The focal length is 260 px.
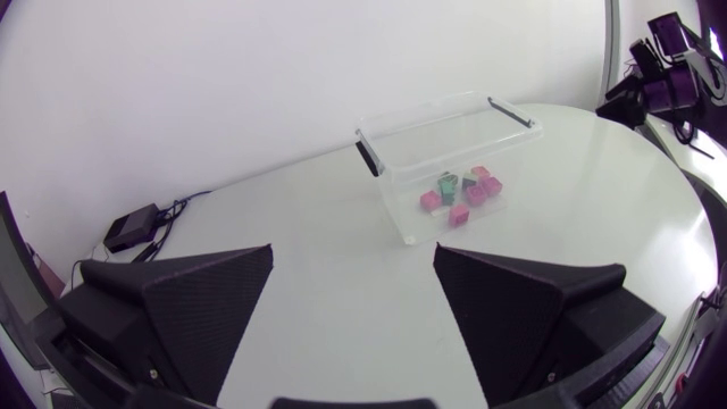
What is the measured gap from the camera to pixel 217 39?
1.599 feet

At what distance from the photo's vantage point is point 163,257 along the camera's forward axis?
1.686ft

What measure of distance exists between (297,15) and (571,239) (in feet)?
2.46

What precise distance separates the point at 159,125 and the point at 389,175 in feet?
2.14

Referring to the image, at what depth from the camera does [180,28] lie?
0.44 meters

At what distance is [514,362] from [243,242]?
0.55m

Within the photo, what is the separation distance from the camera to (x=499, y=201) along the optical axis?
0.43m

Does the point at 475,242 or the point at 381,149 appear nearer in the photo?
the point at 475,242

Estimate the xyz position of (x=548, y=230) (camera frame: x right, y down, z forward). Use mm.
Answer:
(358, 82, 368)

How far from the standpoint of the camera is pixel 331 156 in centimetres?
71.1

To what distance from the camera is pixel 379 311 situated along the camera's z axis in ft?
1.12

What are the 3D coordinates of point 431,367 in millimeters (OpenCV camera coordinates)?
(101, 235, 260)

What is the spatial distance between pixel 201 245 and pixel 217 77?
1.361 ft

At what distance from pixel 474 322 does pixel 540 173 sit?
0.58 metres

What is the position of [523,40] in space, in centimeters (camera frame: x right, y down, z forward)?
(58.9, -50.2, 64.2)

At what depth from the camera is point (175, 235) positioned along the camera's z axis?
0.57 meters

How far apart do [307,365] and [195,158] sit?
62.1cm

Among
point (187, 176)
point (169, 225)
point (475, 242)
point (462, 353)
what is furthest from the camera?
point (187, 176)

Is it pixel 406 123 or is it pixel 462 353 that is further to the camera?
pixel 406 123

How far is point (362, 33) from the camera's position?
1.861 ft

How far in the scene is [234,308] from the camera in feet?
0.23

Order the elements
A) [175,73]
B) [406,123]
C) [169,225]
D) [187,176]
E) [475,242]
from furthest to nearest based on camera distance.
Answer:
[187,176]
[169,225]
[175,73]
[406,123]
[475,242]

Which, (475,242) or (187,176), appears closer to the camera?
(475,242)
